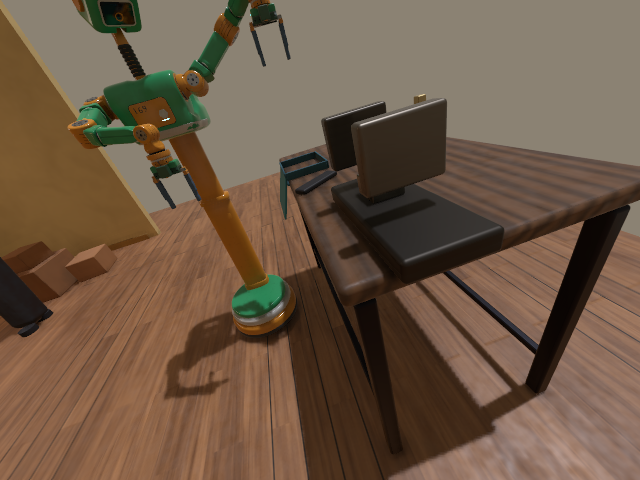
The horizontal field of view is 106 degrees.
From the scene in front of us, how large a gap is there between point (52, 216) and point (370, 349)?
438.1 cm

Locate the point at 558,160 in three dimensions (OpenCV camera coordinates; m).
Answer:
(0.603, -0.201, 0.613)

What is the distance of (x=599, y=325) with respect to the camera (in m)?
1.08

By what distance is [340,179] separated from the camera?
0.90 meters

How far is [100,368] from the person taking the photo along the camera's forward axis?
1605 mm

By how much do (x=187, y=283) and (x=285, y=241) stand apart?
38.20 inches

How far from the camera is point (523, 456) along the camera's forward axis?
80.6 centimetres

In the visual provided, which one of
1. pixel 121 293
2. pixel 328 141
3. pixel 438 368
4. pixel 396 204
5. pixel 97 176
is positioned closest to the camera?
pixel 396 204

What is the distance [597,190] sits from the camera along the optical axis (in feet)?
1.56

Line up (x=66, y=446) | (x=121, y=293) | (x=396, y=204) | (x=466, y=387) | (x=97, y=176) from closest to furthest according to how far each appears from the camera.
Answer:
(x=396, y=204) → (x=466, y=387) → (x=66, y=446) → (x=121, y=293) → (x=97, y=176)

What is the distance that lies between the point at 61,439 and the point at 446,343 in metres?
2.03

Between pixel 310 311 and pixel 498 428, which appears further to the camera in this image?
pixel 310 311

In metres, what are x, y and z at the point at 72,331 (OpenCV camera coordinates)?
(-2.078, 0.768, 2.034)

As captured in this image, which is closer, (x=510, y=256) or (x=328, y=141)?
(x=328, y=141)

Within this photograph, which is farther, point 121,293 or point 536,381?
point 121,293

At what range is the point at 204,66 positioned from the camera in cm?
89.7

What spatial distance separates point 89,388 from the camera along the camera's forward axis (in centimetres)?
148.9

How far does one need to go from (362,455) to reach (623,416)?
0.90 meters

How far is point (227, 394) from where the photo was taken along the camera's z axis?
4.063ft

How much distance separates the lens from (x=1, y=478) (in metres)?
1.17

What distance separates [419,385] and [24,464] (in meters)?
1.96

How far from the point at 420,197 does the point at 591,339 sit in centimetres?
120.1

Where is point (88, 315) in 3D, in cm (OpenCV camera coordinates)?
(-208.2, 67.9, 217.9)
